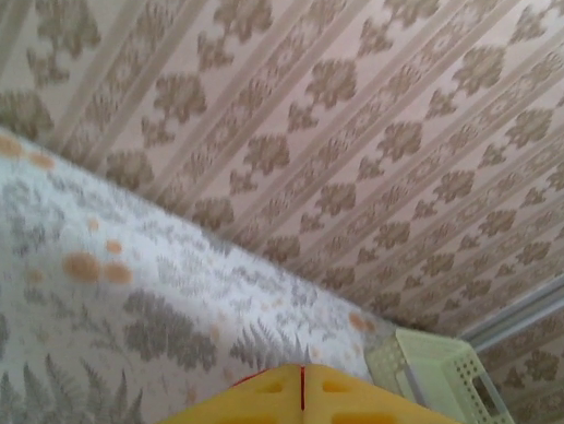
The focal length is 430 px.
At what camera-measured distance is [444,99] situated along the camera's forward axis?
0.582 meters

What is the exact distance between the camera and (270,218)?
2.271ft

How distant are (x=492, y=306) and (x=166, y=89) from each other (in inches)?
32.16

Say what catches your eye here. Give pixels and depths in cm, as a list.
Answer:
- basket (454,386): 85.8 cm

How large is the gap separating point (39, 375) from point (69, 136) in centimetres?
31.4

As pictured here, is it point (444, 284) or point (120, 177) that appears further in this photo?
point (444, 284)

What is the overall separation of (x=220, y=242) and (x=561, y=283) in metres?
0.725

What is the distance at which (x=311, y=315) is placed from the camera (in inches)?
27.92

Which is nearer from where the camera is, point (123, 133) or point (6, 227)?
point (6, 227)

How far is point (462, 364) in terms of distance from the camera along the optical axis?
0.862m

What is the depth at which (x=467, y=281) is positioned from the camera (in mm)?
858

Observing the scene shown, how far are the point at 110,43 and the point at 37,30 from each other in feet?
0.249

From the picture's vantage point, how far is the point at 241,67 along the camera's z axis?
0.527 meters

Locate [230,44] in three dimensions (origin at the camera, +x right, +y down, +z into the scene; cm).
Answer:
(-6.0, -19.7, 50.9)

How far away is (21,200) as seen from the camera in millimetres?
483

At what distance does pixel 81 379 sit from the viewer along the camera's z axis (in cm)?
39.9

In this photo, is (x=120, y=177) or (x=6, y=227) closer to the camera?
(x=6, y=227)

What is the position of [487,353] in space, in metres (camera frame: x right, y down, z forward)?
(0.480, 0.330, 0.962)
